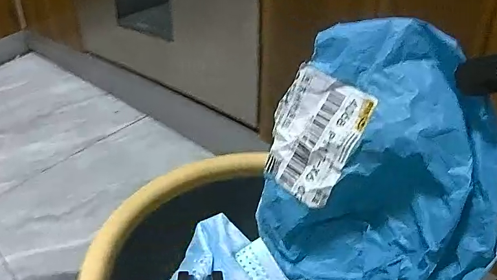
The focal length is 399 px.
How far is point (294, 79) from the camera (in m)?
0.54
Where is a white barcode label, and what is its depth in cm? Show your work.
Position in the image: (319, 137)
Edges: (285, 191), (340, 82)
Size in pixels = √((340 - 285)² + (191 - 82)²) = 122 px
Physical size ≈ 7.2 cm
Depth = focal length × physical size / size in pixels = 399 × 7.2 / 122 = 23.5 cm
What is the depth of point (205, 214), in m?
0.35
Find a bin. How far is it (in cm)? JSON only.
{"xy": [96, 257], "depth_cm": 27.2}
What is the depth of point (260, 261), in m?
0.13
